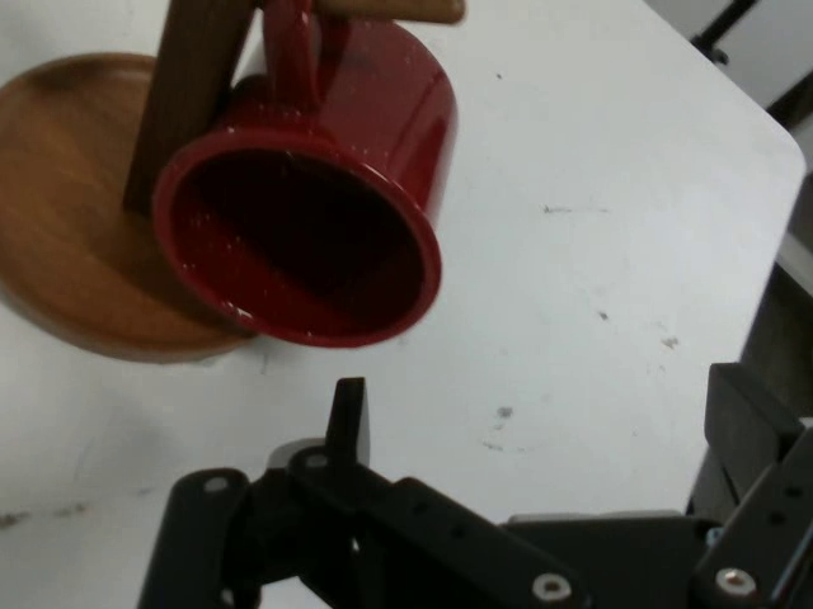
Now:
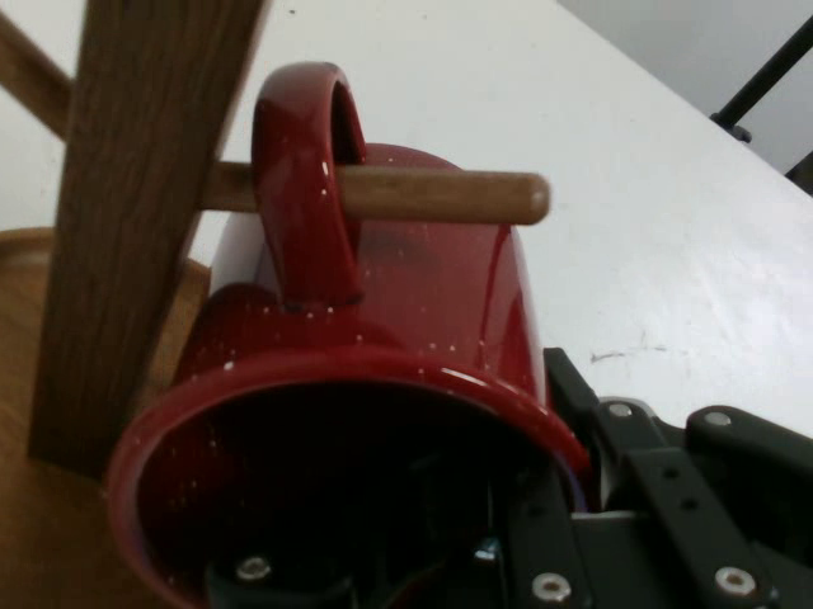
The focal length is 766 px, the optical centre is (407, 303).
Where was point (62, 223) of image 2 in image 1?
[173, 10]
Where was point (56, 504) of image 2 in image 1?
[141, 239]
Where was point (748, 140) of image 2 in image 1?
[725, 61]
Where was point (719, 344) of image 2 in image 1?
[654, 213]
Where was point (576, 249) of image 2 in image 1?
[543, 126]
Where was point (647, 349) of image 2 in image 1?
[591, 209]
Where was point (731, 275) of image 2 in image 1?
[674, 162]
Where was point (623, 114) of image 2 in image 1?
[601, 22]
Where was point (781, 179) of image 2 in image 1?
[737, 91]
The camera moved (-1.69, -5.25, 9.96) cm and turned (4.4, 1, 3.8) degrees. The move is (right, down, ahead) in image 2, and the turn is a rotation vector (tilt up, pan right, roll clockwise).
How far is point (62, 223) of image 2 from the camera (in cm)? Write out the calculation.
In image 1: (173, 10)
Lens distortion: small
Corrected for the turn = (173, 10) rotated by (-4.4, -1, -3.8) degrees = (148, 90)
Shift in y = 90 - 223 = -133 px
Pixels from centre = 90 - 303 = -213 px
Depth = (focal length · move down - pixels from centre · move ahead) / shift = (766 · (-5.25) - (-213) · 9.96) / (-133) = (-4021.5 - (-2121.48)) / (-133) = -1900.02 / (-133) = 14.3 cm
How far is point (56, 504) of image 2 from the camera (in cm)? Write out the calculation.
In image 1: (141, 239)
Lens distortion: small
Corrected for the turn = (141, 239) rotated by (-4.4, -1, -3.8) degrees = (125, 316)
Shift in y = 316 - 504 = -188 px
Pixels from centre = 316 - 303 = 13 px
Depth = (focal length · move down - pixels from centre · move ahead) / shift = (766 · (-5.25) - 13 · 9.96) / (-188) = (-4021.5 - 129.48) / (-188) = -4150.98 / (-188) = 22.1 cm
